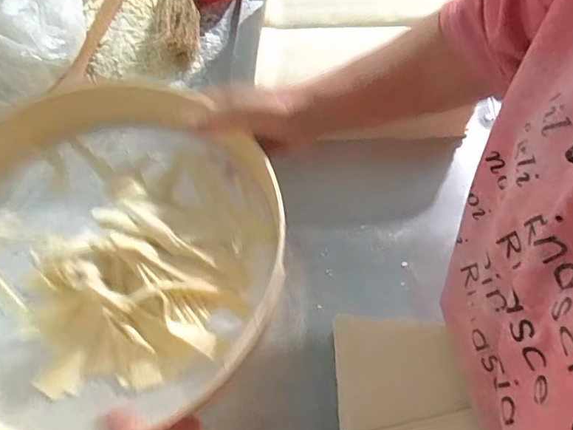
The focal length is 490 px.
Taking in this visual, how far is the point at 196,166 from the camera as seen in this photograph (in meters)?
0.486

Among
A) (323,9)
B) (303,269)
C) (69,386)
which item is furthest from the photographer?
(323,9)

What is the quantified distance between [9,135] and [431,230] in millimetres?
436

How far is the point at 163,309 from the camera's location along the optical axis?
1.369 feet

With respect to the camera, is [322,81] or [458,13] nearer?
[458,13]

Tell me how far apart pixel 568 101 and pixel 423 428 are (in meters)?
0.274

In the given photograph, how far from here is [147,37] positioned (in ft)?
2.432

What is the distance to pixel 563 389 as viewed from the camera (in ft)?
0.771

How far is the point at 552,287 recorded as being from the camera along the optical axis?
248 millimetres

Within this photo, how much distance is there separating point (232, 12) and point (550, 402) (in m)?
0.700

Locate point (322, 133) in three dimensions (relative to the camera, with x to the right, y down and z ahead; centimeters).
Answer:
(3.3, -7.6, 44.2)

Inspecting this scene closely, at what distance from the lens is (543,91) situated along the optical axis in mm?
268

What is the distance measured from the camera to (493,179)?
33.1 cm

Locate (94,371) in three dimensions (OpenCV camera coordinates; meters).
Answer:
(-0.152, 0.121, 0.414)

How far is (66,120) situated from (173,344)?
0.744 ft

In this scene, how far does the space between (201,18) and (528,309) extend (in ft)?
2.124

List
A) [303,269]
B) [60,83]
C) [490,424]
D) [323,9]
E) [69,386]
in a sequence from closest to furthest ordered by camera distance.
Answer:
[490,424], [69,386], [303,269], [323,9], [60,83]

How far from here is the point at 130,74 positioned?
73.5 cm

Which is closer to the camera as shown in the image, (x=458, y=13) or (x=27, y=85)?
(x=458, y=13)

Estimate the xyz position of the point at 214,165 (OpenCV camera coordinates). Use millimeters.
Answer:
(-71, -52, 492)

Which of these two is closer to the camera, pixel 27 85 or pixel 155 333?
pixel 155 333

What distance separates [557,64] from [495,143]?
8.1 centimetres

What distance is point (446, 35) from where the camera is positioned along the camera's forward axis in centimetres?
38.8
